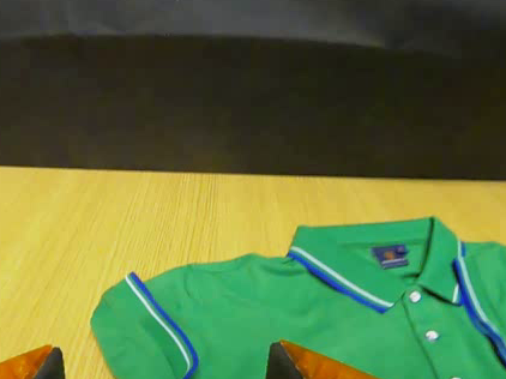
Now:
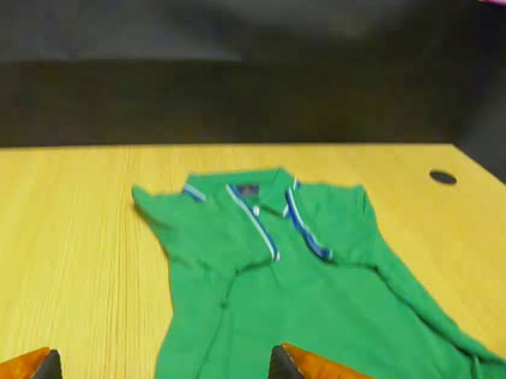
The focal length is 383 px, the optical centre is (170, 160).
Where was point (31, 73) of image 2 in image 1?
[59, 58]
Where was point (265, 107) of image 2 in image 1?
[405, 125]
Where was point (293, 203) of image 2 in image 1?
[463, 287]
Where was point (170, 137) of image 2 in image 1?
[265, 164]
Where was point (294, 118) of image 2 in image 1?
[439, 143]
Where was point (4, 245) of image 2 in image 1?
out of view
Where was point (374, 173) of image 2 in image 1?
out of view
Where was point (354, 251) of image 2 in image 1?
out of view
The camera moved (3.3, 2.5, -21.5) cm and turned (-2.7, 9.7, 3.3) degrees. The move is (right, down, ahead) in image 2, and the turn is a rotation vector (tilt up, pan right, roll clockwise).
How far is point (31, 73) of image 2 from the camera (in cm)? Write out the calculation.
Same point in image 1: (59, 58)
Lens distortion: too large to triangulate
Depth: about 56.1 cm
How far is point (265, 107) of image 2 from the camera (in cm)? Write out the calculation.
Same point in image 1: (405, 125)
Lens distortion: too large to triangulate
Depth: about 62.0 cm
